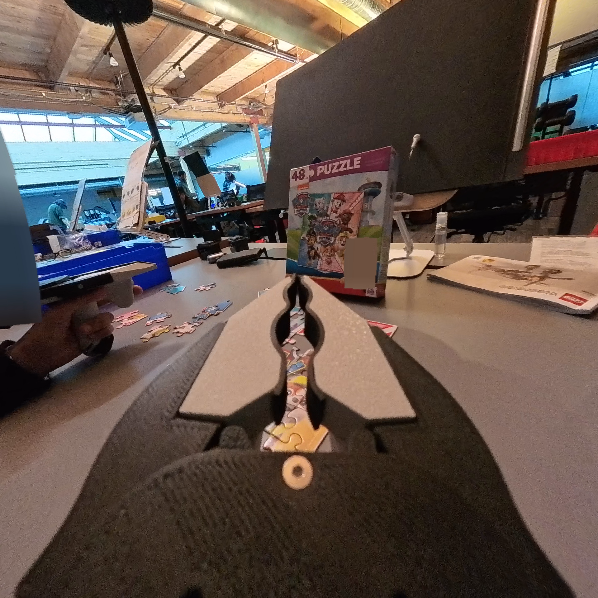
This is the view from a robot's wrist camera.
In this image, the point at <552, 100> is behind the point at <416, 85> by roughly 3773mm.
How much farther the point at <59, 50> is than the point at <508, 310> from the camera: 3456mm.
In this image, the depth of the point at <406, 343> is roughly 287mm.
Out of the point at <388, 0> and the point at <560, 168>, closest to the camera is the point at <560, 168>.
